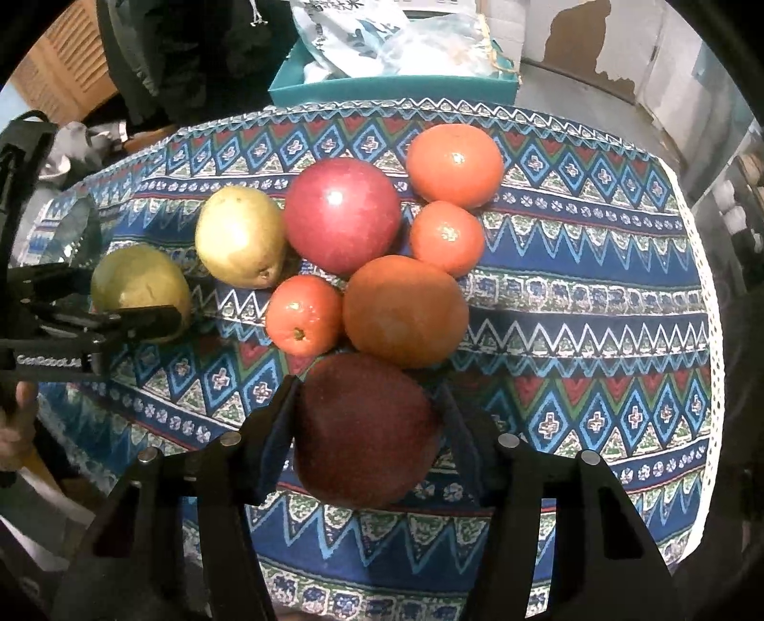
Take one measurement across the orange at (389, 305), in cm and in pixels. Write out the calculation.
True size ≈ 6.1 cm
Edge pixels: (346, 288), (463, 335)
Size in pixels = √((463 - 346)² + (335 - 288)²) = 126 px
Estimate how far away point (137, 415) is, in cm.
16.6
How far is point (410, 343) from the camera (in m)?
0.129
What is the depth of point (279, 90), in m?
0.309
